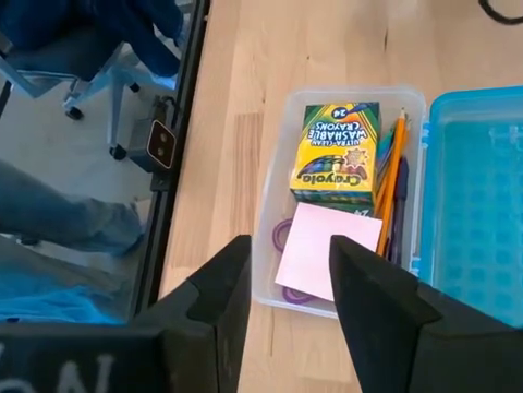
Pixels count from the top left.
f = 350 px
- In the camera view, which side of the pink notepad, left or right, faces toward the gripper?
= left
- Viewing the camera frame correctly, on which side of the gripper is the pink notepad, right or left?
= right
